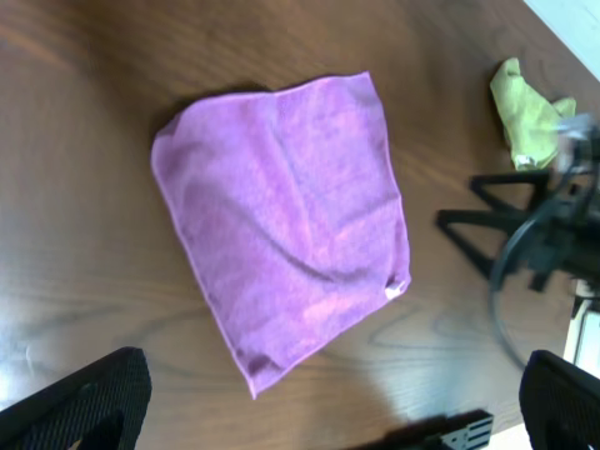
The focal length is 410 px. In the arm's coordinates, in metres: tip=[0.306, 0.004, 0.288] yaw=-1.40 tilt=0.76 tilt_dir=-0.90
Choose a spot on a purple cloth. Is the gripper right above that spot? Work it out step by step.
Purple cloth: pixel (273, 166)
Where the gripper would land: (90, 229)
Gap right in the picture ≈ 0.170 m
Gap up in the picture ≈ 0.054 m
Picture right, in the arm's axes = (cos(yaw), sin(yaw)) = (cos(-1.40), sin(-1.40)) = (0.170, -0.985)
Picture up, in the arm's axes = (-sin(yaw), cos(yaw)) = (0.985, 0.170)
Move = gap right × picture right + gap up × picture up = 0.170 × (0.170, -0.985) + 0.054 × (0.985, 0.170) = (0.082, -0.158) m
Goal = tip + move = (0.306, 0.004) + (0.082, -0.158) = (0.388, -0.154) m
Length of the move = √(0.082² + (-0.158)²) = 0.178 m
Lined up (within 0.02 m)? 0.178 ≥ 0.02, so no
